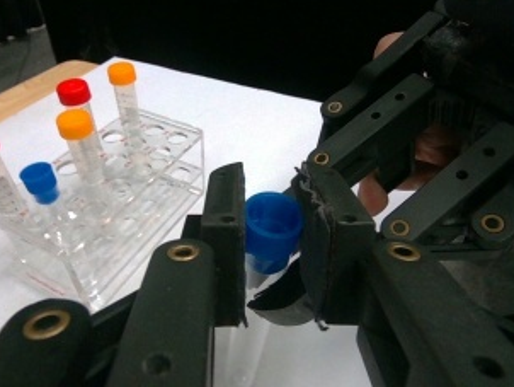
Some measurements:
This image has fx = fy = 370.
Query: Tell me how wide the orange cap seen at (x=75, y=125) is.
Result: 2.0 centimeters.
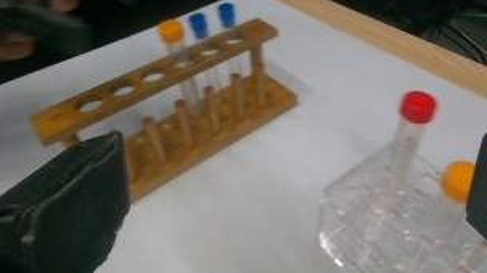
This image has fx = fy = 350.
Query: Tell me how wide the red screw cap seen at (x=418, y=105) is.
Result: 1.9 centimeters.
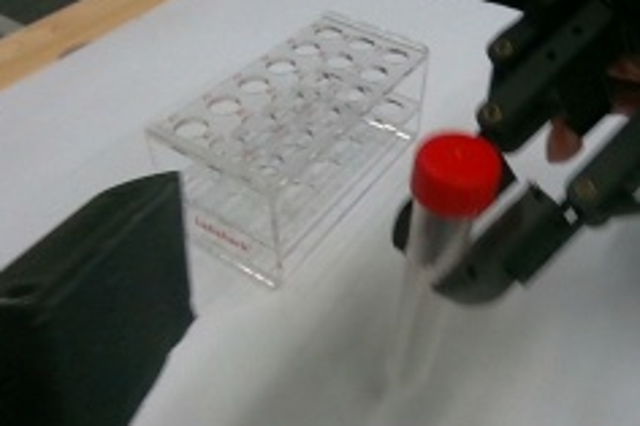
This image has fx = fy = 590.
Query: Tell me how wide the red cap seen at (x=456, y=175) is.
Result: 2.1 centimeters.
